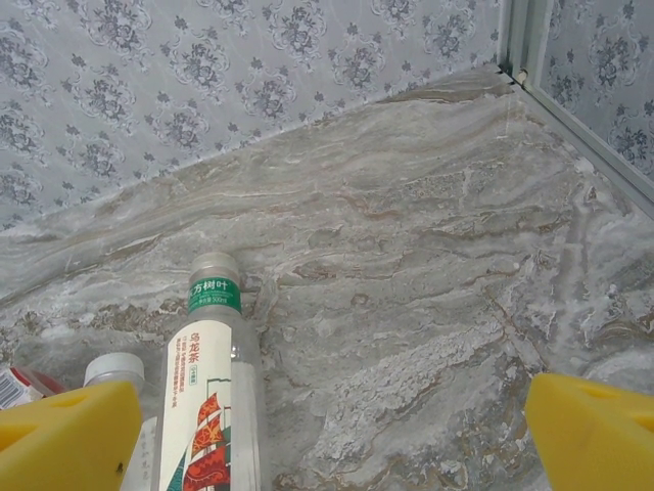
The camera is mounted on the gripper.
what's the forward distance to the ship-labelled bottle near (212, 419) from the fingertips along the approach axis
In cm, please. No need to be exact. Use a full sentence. For the fingertips to be even with the ship-labelled bottle near (212, 419), the arm must advance 9 cm.
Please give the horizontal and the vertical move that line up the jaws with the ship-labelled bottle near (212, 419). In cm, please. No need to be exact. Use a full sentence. Aiming the tool tip at the ship-labelled bottle near (212, 419) without moving forward requires 7 cm left and 11 cm down.
